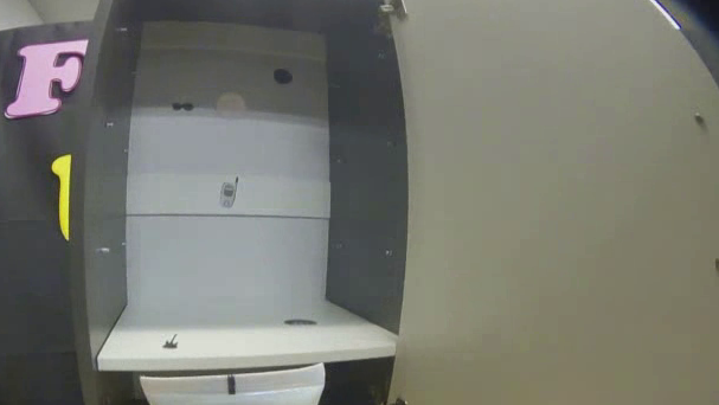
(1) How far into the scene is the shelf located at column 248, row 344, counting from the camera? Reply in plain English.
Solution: Approximately 36.5 cm.
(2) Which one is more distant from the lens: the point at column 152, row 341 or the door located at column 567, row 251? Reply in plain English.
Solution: The point at column 152, row 341 is further.
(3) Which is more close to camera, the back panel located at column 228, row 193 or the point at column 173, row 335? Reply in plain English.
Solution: Pretty sure it's the point at column 173, row 335.
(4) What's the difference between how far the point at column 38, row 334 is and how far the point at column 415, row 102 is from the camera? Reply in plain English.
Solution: 11.2 cm, approximately.
